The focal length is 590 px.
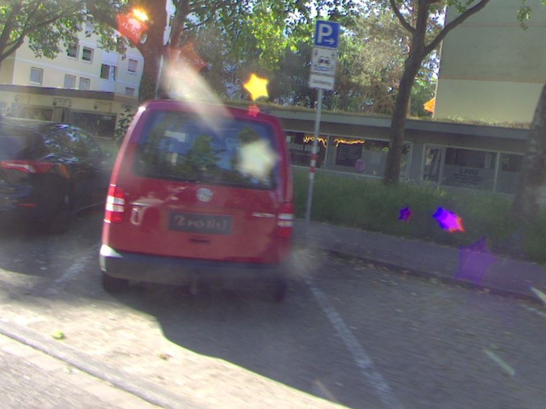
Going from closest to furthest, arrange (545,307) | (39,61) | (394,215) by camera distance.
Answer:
(545,307) → (394,215) → (39,61)

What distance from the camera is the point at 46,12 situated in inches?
1660

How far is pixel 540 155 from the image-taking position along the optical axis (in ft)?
39.1

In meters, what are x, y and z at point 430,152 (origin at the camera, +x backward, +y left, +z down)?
(-29.99, -8.18, -2.57)

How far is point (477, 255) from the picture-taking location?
9683 mm

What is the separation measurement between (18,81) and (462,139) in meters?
39.3

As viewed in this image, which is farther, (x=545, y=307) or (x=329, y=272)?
(x=329, y=272)

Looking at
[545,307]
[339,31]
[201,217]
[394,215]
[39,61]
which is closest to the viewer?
[201,217]

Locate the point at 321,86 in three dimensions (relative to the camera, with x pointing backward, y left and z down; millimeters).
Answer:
(-9521, -803, -1847)

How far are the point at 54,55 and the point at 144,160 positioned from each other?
52305 mm

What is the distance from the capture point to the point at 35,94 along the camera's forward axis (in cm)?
4324

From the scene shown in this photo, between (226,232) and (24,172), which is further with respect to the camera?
(24,172)

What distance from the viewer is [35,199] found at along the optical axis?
7640 millimetres

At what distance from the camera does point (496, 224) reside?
11.0m

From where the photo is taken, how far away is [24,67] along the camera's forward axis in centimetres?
5197

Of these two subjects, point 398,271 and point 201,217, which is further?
point 398,271

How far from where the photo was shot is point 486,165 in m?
27.8

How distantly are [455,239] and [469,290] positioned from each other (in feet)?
9.91

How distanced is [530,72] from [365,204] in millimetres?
19819

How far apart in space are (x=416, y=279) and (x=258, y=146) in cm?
269

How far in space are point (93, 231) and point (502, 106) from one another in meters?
24.7

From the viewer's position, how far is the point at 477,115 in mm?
29494

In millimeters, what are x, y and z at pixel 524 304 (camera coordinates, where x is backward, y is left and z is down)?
(-6996, -3042, 1160)
